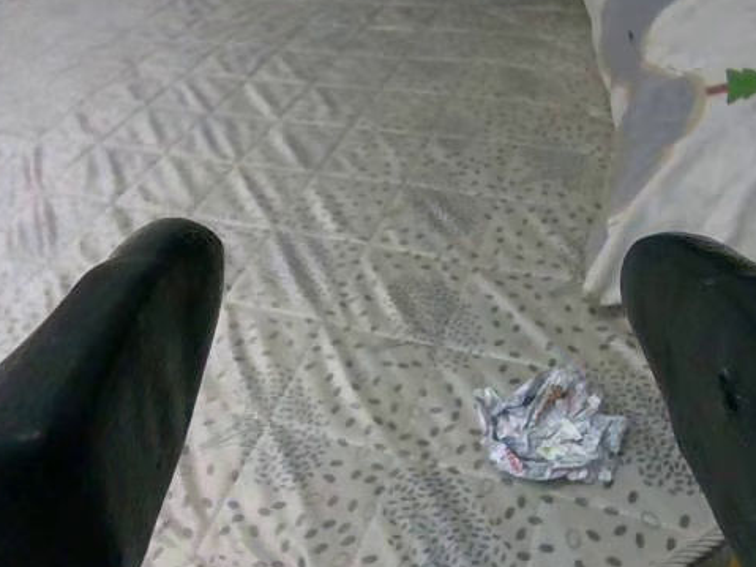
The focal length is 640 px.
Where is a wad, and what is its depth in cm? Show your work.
Pixel: (553, 420)
Edge pixels: (480, 421), (625, 428)
Apparent span = √((625 − 480)² + (428 − 421)²) = 145 px
Physical span ≈ 9.4 cm
Depth = focal length × physical span / apparent span = 640 × 9.4 / 145 = 41.5 cm
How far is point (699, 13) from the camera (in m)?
0.590
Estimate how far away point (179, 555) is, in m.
0.397
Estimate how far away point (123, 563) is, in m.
0.071
